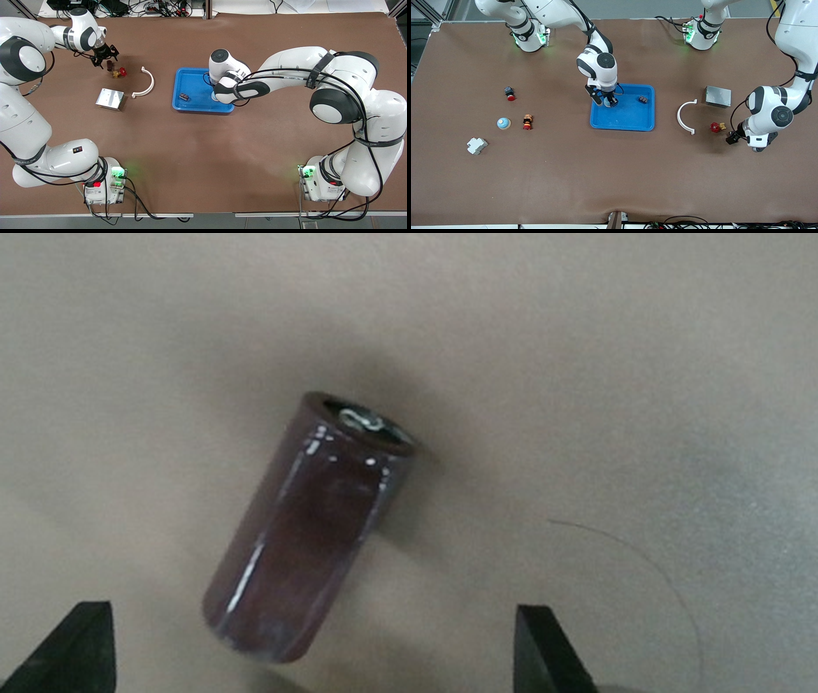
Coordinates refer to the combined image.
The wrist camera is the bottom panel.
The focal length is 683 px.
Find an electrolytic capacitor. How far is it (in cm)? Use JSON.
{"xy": [313, 527], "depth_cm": 15.5}
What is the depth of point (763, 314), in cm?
16.5
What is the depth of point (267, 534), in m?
0.16
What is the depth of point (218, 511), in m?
0.19
